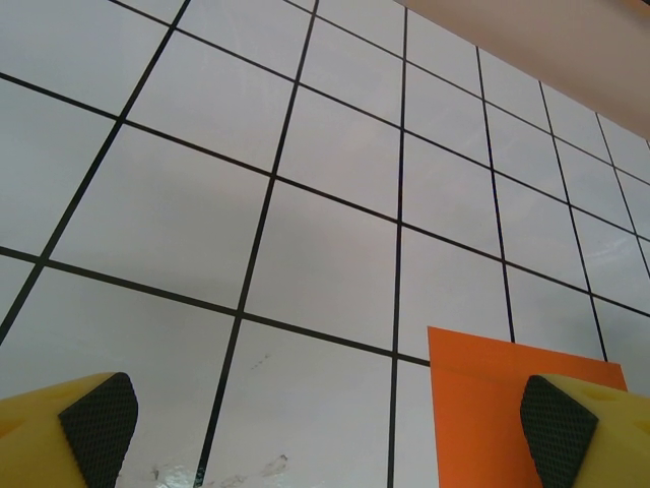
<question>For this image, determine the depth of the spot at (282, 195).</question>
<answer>10.6 in from the camera.</answer>
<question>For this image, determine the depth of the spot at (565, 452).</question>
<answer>3.1 in from the camera.</answer>
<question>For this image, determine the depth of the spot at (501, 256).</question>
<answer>13.0 in from the camera.</answer>
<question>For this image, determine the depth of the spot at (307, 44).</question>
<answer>13.8 in from the camera.</answer>
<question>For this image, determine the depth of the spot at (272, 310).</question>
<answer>9.1 in from the camera.</answer>
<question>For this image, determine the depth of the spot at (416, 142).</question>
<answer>13.8 in from the camera.</answer>
